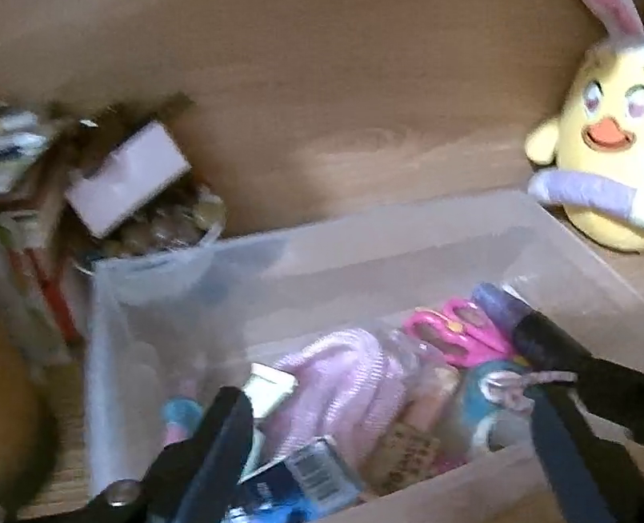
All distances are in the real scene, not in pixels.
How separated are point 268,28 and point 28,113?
0.558 feet

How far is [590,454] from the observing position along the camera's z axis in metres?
0.08

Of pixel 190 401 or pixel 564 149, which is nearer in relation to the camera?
pixel 190 401

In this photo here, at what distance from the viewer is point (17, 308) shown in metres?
0.24

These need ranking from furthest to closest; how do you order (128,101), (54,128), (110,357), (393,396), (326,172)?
(326,172) → (128,101) → (54,128) → (393,396) → (110,357)

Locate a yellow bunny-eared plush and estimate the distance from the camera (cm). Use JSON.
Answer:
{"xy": [641, 152], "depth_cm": 29.6}

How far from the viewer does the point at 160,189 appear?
28.2 centimetres

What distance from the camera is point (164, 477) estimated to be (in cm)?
8.1

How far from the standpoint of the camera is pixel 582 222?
35.7 cm

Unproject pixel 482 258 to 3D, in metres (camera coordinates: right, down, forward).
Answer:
(0.106, -0.002, 0.313)

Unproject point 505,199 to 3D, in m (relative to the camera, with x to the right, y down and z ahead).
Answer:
(0.116, -0.040, 0.297)

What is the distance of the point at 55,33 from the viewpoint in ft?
0.88

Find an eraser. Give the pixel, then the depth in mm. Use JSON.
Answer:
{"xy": [307, 471], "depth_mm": 164}

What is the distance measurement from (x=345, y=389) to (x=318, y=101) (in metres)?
0.22

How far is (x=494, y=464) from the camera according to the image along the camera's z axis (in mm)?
148

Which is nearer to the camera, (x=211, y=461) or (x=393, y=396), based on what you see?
(x=211, y=461)

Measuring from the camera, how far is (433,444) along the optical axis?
207 mm

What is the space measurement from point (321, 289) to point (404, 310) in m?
0.06

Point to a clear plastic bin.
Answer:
(396, 519)

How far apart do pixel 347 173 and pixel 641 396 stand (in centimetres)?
31.4
